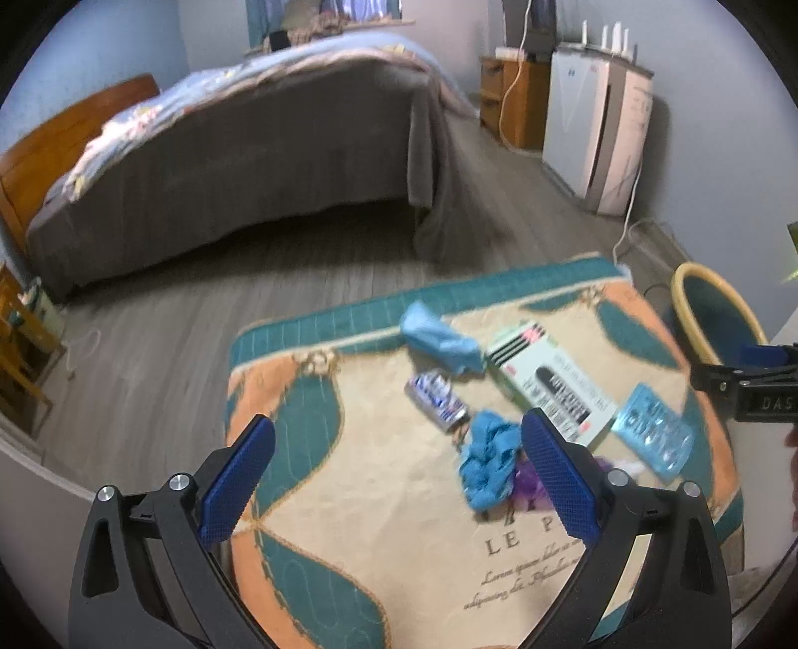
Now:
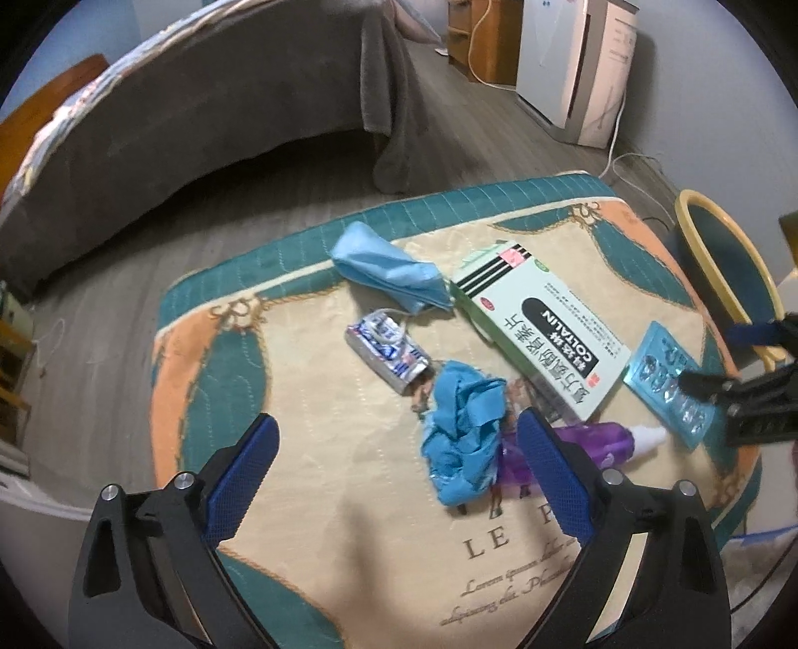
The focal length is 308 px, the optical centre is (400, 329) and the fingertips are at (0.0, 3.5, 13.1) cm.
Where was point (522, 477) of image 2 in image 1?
[530, 494]
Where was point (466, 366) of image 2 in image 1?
[493, 413]
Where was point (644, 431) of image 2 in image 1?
[626, 465]
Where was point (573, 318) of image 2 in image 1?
[573, 381]
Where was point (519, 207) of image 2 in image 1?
[539, 291]
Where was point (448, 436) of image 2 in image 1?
[479, 460]
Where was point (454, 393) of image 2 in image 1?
[485, 431]
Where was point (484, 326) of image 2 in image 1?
[507, 386]
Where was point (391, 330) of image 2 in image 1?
[441, 386]
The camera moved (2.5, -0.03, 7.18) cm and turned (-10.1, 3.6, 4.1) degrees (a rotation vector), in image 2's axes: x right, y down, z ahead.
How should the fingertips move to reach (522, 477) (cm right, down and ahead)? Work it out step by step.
Match in image 1: (530, 494)
Lens distortion: too large to triangulate
Estimated depth ≈ 14.4 cm
Right of the camera ≈ 6.6 cm
Down from the camera ≈ 8.0 cm
From the fingertips = (right, down, depth) − fingertips = (6.6, 8.0, 14.4) − (0.0, 3.5, 13.1) = (6.6, 4.5, 1.3) cm
Would the fingertips close on that exact spot? no
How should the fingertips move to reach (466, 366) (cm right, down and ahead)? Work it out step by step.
Match in image 1: (493, 413)
Lens distortion: too large to triangulate
Estimated depth ≈ 16.2 cm
Right of the camera = (x − centre x) × depth / focal length = (466 − 400) × 16.2 / 308 = 3.5 cm
Down from the camera = (y − centre y) × depth / focal length = (366 − 329) × 16.2 / 308 = 1.9 cm
From the fingertips = (right, down, depth) − fingertips = (3.5, 1.9, 16.2) − (0.0, 3.5, 13.1) = (3.5, -1.6, 3.1) cm
Would the fingertips close on that exact spot? no
